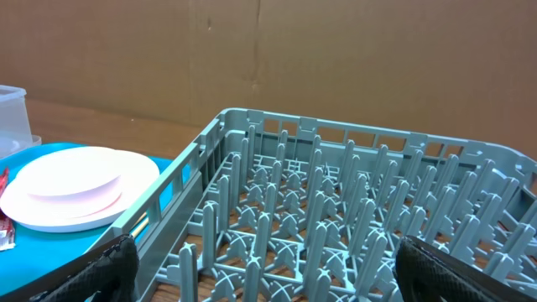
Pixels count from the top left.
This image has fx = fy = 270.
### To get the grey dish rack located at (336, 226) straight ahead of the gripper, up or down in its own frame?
Down.

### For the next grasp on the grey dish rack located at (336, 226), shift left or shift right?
Right.

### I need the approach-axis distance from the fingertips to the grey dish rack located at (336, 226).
About 21.4 cm.

